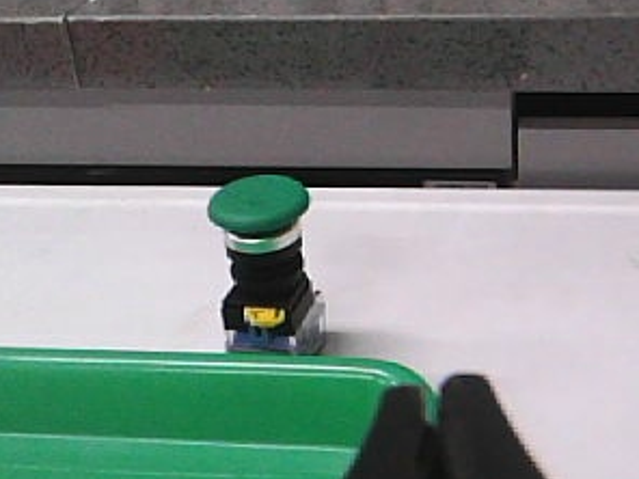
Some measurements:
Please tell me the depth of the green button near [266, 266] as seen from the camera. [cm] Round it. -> 40 cm, roughly.
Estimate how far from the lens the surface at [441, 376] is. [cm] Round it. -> Approximately 42 cm.
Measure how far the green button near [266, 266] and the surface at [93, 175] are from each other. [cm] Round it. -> 24 cm or so.
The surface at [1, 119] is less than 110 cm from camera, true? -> yes
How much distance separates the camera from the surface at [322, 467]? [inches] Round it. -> Roughly 15 in.
